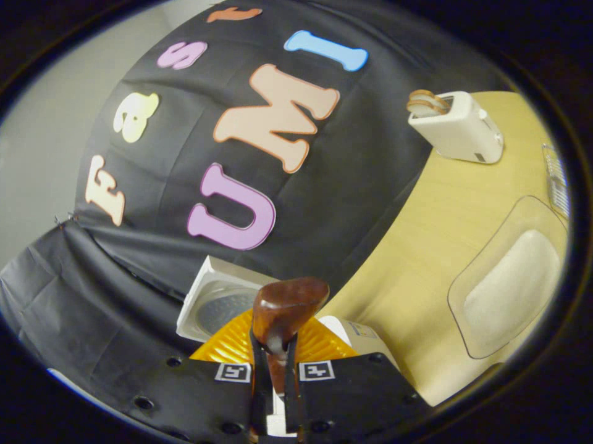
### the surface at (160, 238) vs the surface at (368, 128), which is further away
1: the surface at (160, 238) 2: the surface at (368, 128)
1

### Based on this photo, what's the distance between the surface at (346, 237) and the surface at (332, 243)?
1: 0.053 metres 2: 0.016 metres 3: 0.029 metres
1

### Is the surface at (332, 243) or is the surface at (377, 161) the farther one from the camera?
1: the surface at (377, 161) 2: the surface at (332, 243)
2

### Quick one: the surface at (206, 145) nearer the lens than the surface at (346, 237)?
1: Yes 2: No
1

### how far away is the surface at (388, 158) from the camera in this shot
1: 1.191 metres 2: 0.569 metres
2

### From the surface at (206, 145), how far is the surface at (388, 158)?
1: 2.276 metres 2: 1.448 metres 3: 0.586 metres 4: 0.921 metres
3

